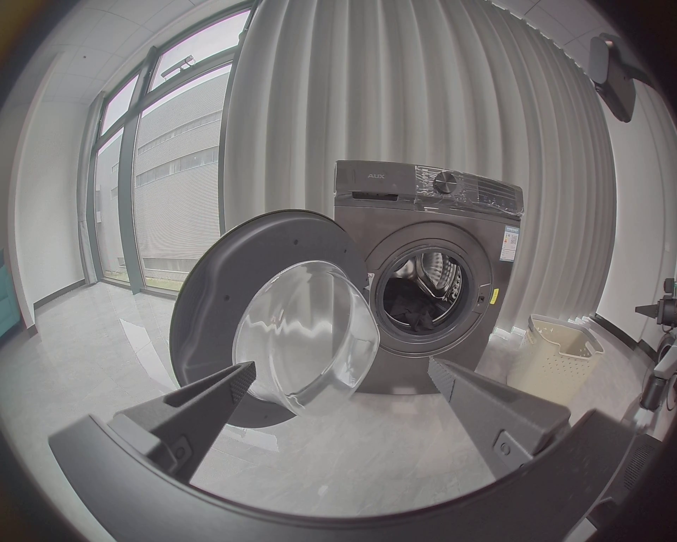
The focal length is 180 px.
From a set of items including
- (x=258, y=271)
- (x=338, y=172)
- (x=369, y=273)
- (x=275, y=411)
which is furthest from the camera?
(x=369, y=273)

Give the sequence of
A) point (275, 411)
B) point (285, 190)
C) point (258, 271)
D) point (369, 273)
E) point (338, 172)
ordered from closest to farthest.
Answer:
point (258, 271)
point (275, 411)
point (338, 172)
point (369, 273)
point (285, 190)

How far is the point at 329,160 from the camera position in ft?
2.664

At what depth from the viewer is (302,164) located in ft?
2.608

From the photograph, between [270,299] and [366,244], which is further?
[366,244]

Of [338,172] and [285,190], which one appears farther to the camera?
[285,190]

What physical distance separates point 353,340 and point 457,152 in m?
1.015

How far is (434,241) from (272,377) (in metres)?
0.495

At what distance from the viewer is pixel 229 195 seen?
86.4 cm

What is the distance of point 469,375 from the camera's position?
6.6 cm

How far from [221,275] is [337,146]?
84.3cm

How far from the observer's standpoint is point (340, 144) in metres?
0.768

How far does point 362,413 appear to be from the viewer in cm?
58.6

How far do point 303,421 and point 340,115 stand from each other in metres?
1.315

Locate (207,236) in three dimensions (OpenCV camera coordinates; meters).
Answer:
(-1.005, -0.267, 1.227)

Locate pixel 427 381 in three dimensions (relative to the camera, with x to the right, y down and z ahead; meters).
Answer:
(0.357, 0.438, 0.615)

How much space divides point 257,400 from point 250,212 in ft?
3.007

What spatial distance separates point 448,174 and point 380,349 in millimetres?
572

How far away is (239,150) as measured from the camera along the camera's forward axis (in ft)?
2.638

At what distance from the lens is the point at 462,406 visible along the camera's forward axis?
2.46 inches

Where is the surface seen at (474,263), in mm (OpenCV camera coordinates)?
(413, -21, 475)

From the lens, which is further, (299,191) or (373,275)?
(299,191)

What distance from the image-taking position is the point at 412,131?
76.4 centimetres
